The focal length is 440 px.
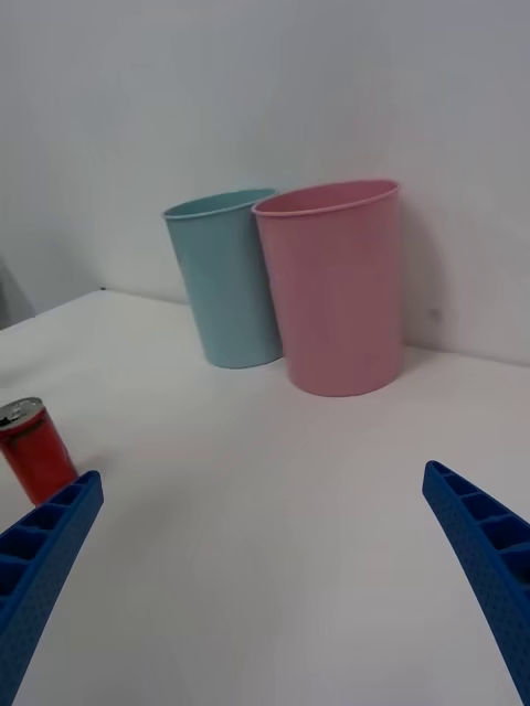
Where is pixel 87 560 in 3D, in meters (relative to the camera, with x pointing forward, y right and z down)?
(0.370, -0.149, 0.176)

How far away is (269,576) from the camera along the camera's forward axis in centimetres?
32.8

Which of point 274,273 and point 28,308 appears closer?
point 274,273

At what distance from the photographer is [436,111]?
454 mm

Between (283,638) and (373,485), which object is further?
(373,485)

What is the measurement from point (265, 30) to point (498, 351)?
493 millimetres

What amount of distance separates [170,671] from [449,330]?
476 millimetres

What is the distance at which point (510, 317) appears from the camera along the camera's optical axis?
1.646 ft

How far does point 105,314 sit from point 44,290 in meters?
0.636

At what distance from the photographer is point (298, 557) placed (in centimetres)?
33.7

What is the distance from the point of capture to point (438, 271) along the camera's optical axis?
1.752ft

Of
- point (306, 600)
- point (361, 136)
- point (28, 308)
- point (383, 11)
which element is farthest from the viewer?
point (28, 308)

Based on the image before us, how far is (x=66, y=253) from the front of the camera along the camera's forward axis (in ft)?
3.950

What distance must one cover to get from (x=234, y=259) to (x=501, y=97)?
324 millimetres

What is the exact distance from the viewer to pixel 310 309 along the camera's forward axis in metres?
0.474

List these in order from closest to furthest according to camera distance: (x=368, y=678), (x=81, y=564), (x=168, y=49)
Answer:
(x=368, y=678) → (x=81, y=564) → (x=168, y=49)

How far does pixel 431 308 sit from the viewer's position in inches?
22.15

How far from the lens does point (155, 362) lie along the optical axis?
2.279 feet

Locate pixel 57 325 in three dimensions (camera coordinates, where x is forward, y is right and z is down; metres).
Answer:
(0.937, -0.439, -0.066)

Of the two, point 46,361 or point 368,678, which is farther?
point 46,361

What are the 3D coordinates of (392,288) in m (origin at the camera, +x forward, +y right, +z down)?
(0.479, 0.146, -0.075)

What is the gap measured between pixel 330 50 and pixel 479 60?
169 millimetres

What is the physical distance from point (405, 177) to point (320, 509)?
386 millimetres
